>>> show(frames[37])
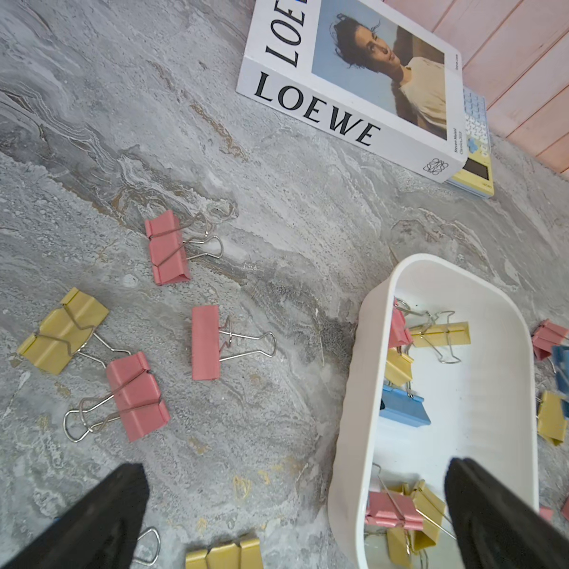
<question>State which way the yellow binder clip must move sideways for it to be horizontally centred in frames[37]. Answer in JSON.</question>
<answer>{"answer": "left"}</answer>
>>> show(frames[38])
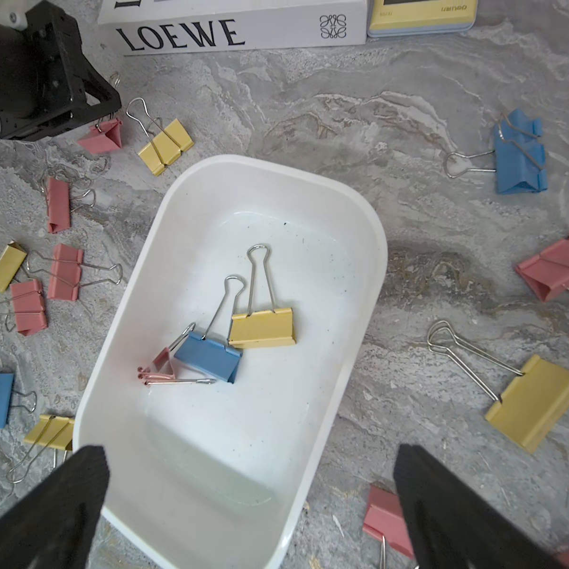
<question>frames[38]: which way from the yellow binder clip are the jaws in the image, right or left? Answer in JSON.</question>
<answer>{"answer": "left"}</answer>
